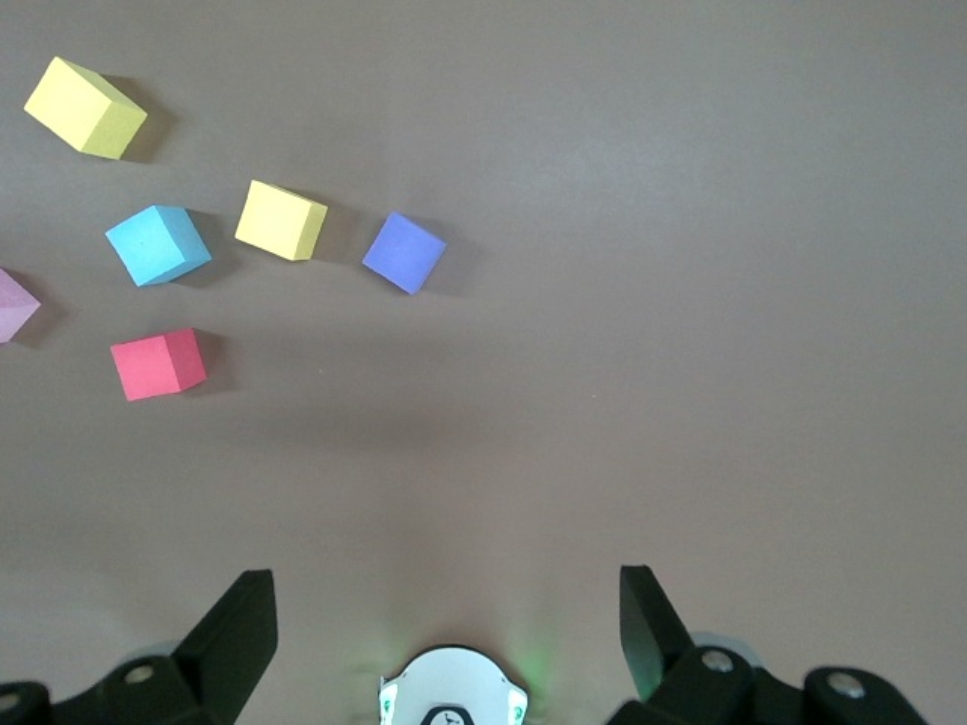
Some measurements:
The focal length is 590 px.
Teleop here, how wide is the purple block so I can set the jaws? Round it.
0.06 m

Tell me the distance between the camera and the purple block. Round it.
0.57 m

